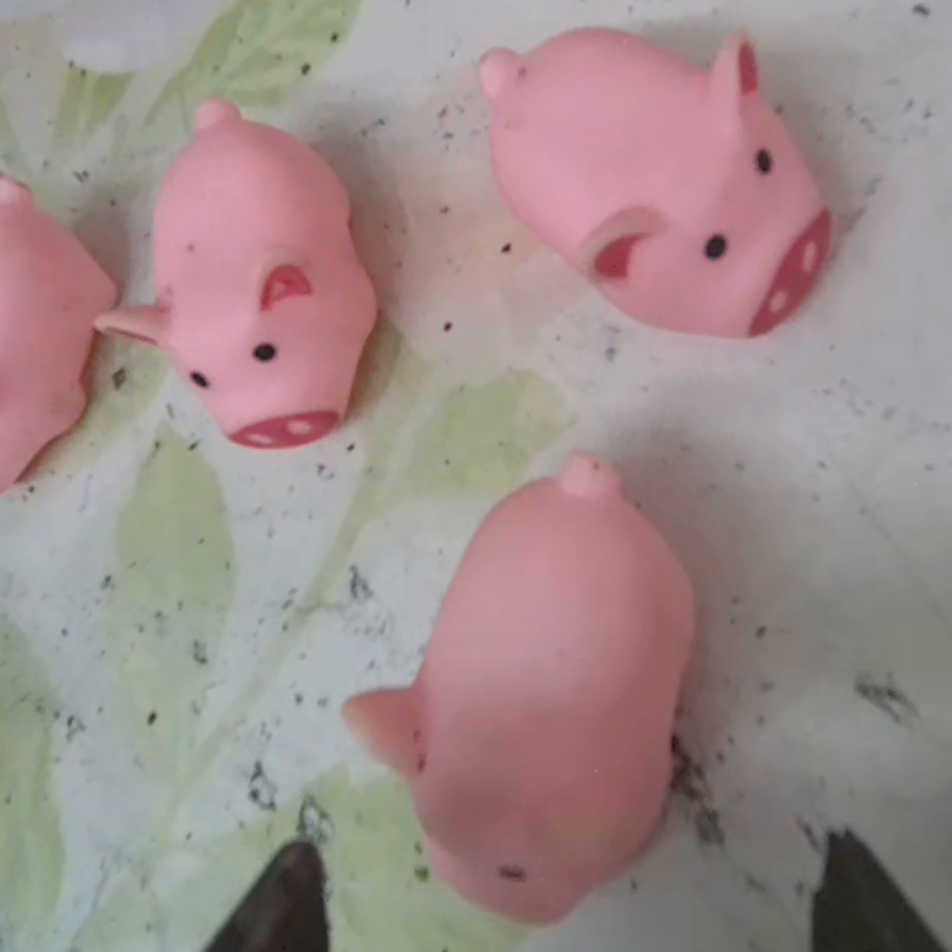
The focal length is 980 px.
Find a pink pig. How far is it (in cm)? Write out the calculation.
Location: (522, 737)
Edge pixels: (440, 609), (669, 780)
Span in the image = √((669 − 440)² + (780 − 609)²) = 286 px
True span ≈ 3.1 cm
Depth = focal length × true span / span in the image = 980 × 3.1 / 286 = 10.6 cm
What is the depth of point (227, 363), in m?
0.14
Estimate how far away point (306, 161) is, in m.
0.15
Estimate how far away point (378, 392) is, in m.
0.16
